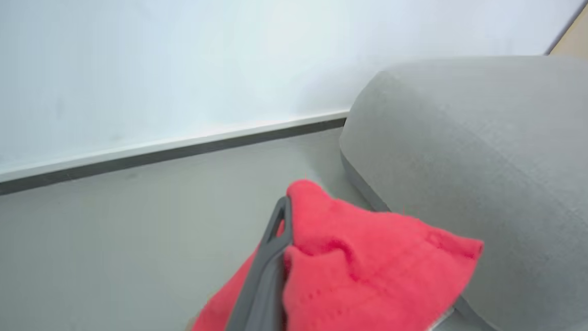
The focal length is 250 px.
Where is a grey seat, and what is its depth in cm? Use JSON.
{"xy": [478, 136], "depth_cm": 39.1}
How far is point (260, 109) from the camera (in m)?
0.72
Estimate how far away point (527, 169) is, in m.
0.35
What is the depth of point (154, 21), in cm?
46.8
